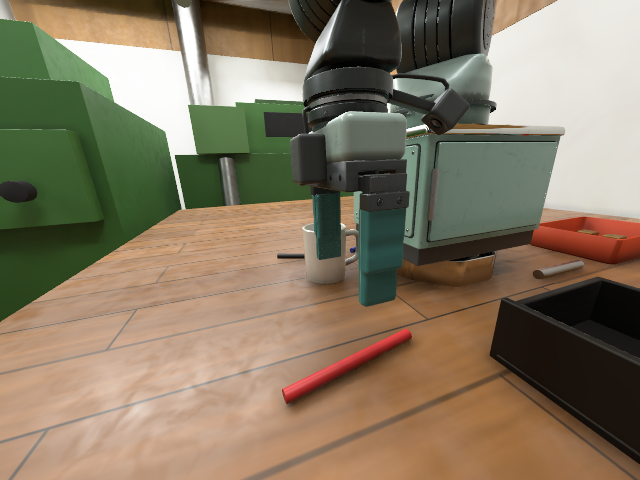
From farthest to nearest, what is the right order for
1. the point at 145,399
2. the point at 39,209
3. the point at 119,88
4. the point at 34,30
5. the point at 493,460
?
the point at 119,88, the point at 34,30, the point at 39,209, the point at 145,399, the point at 493,460

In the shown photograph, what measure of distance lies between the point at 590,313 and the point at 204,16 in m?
4.12

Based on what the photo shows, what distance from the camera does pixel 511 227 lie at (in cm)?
36.5

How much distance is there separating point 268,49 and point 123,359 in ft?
12.86

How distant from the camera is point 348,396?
0.662 feet

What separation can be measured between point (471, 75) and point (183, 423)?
491mm

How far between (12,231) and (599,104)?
2216 mm

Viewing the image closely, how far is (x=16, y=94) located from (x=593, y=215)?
2.05m

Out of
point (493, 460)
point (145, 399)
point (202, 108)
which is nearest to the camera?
point (493, 460)

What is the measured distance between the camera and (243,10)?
289.2 cm

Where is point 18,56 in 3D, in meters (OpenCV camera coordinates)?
(-1.220, -0.743, 0.936)

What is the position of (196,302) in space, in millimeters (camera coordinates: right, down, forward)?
(-192, 97, 361)

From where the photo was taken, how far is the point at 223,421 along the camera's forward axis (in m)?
0.19

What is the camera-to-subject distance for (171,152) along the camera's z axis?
3.04m

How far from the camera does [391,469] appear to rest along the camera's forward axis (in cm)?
15.2

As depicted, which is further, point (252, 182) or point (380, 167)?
point (252, 182)

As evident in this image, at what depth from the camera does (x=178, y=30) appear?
2539 mm

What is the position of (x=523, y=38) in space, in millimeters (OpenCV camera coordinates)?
(885, -876, 1006)

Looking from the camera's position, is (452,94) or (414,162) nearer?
(452,94)

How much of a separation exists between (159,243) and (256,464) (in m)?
0.70

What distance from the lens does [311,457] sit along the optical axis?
160 millimetres

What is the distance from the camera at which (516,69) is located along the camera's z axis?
3.427 ft

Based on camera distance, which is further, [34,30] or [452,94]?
[34,30]
